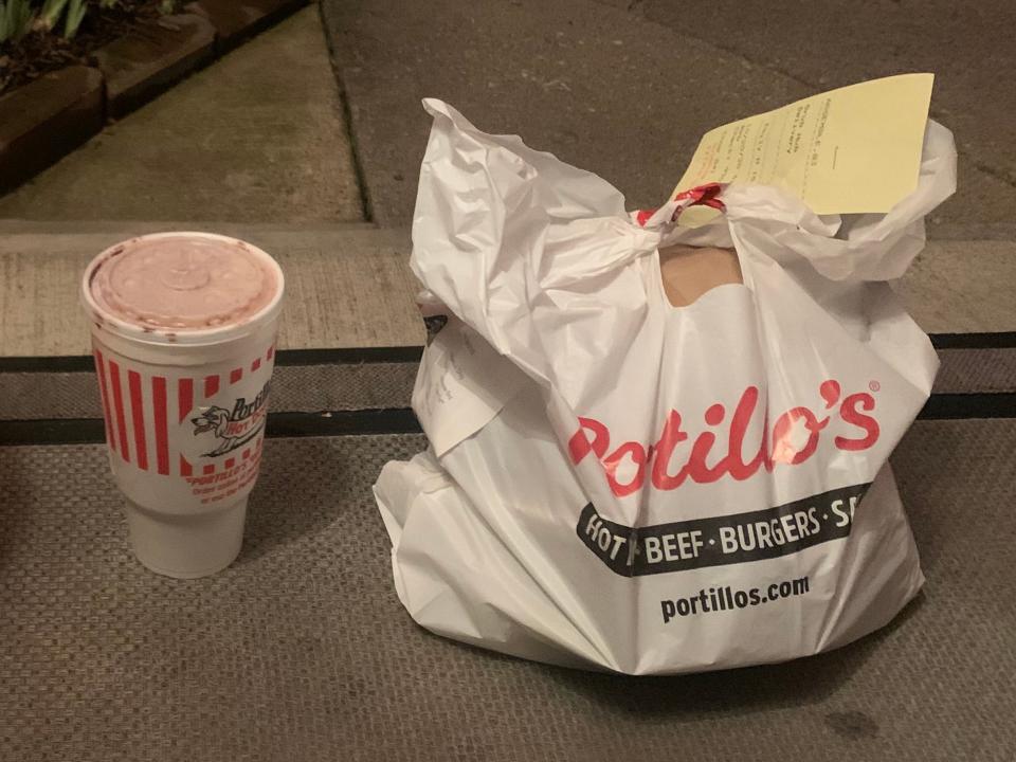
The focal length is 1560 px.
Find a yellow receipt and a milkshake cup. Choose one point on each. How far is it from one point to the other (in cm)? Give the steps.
Yellow receipt: pixel (827, 146), depth ≈ 93.0 cm
Milkshake cup: pixel (183, 388), depth ≈ 84.7 cm
Difference in the image plane ≈ 39.3 cm
Depth difference = 93.0 - 84.7 = 8.3 cm
Straight-line distance = √(difference in the image plane² + depth difference²) = √(39.3² + 8.3²) = 40.2 cm
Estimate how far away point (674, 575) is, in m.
0.873
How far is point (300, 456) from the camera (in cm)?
107.8
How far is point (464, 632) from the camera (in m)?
0.937
